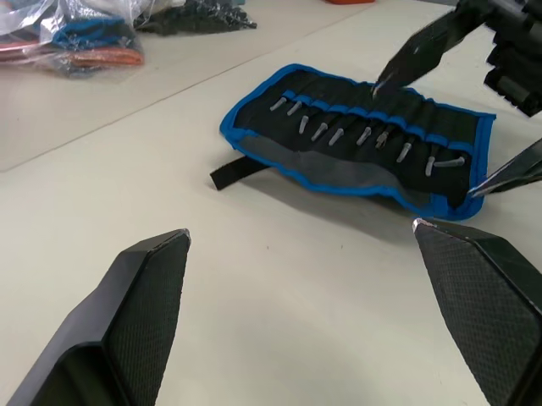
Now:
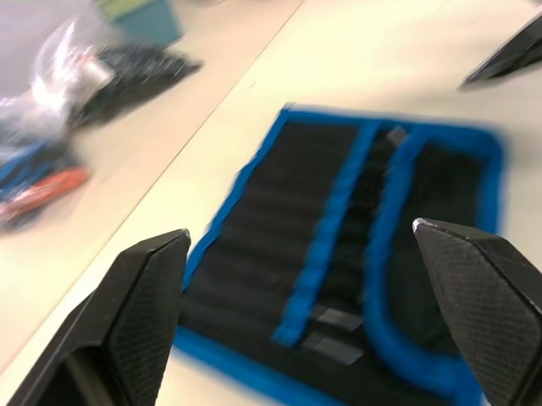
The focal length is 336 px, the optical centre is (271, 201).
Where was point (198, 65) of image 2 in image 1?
[252, 26]
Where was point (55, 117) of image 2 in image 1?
[129, 8]
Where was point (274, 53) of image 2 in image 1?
[317, 38]
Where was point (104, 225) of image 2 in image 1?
[151, 94]
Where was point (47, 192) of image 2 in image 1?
[106, 59]
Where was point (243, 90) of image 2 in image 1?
[286, 52]
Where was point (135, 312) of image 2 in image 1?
on the gripper
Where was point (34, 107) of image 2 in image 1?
out of view
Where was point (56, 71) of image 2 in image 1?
out of view
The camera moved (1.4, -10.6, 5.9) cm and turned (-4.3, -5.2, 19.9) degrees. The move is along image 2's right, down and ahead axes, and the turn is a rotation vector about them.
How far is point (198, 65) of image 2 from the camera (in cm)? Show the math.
Same point in image 1: (252, 26)
Lens distortion: small
Corrected for the turn = (252, 26) rotated by (4.3, 5.2, -19.9) degrees = (217, 7)
Shift in y = 7 - 65 = -58 px
Pixels from centre = 7 - 201 = -194 px
Depth = (focal length · move down - pixels from centre · move ahead) / shift = (336 · (-10.6) - (-194) · 5.9) / (-58) = (-3561.6 - (-1144.6)) / (-58) = -2417 / (-58) = 41.7 cm
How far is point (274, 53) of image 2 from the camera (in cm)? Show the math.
Same point in image 1: (317, 38)
Lens distortion: small
Corrected for the turn = (317, 38) rotated by (4.3, 5.2, -19.9) degrees = (284, -7)
Shift in y = -7 - 53 = -60 px
Pixels from centre = -7 - 201 = -208 px
Depth = (focal length · move down - pixels from centre · move ahead) / shift = (336 · (-10.6) - (-208) · 5.9) / (-60) = (-3561.6 - (-1227.2)) / (-60) = -2334.4 / (-60) = 38.9 cm
